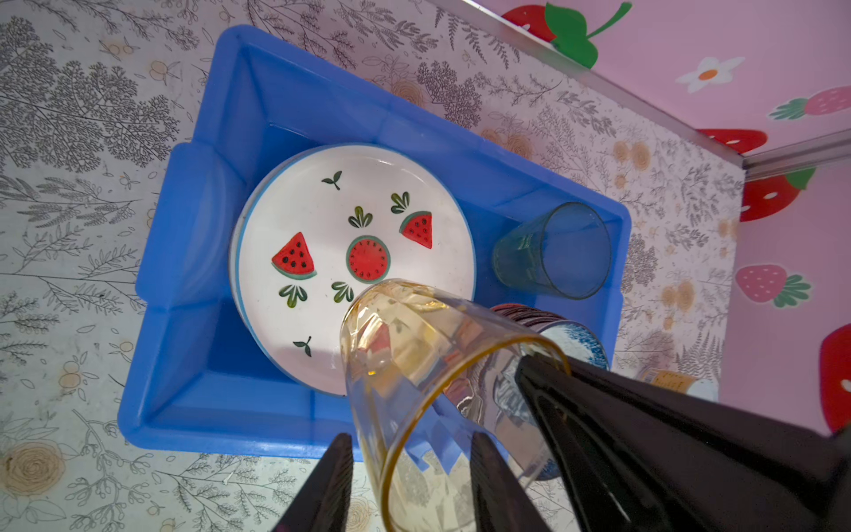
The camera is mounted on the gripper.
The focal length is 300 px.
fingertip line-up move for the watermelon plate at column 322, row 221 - 8 cm to the left and 1 cm up.
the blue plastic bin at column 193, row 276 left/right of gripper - Left.
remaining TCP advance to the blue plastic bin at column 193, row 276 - 11 cm.
